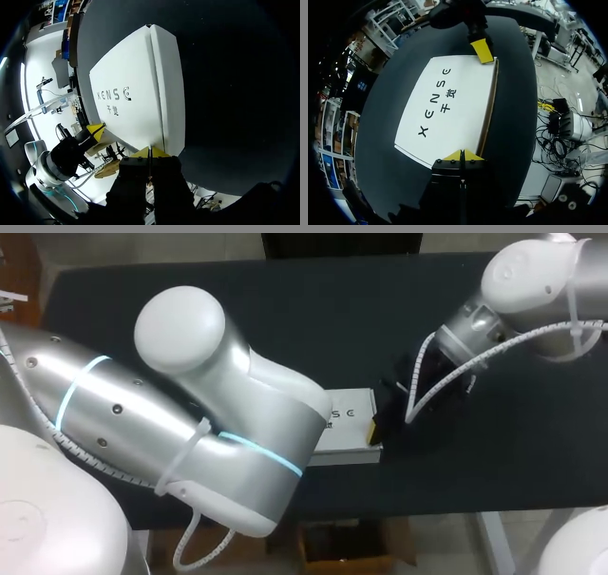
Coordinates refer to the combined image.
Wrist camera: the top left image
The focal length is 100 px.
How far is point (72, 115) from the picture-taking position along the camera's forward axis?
2.48 m

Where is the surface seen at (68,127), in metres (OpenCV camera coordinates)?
(-2.724, 0.481, 2.392)

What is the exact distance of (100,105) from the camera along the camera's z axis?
175 mm

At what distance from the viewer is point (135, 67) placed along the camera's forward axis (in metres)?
0.07

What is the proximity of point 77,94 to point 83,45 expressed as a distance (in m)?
0.92

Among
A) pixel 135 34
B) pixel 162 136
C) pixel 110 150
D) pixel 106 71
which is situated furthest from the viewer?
pixel 110 150

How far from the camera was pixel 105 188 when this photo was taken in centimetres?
222.7

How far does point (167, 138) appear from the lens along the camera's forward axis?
0.08 m

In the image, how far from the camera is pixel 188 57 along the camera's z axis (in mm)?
79

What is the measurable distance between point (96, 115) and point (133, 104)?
1.196 ft

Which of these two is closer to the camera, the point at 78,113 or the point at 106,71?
the point at 106,71

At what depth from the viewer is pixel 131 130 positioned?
120mm

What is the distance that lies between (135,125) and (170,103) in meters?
0.05

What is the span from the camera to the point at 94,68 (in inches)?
5.61

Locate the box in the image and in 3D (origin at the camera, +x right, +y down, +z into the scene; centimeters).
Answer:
(136,93), at (-1.3, -1.7, 8.7)

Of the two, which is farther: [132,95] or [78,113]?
[78,113]

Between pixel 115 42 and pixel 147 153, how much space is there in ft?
0.62

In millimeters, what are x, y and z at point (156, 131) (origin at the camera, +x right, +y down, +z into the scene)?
(5, 18, 90)
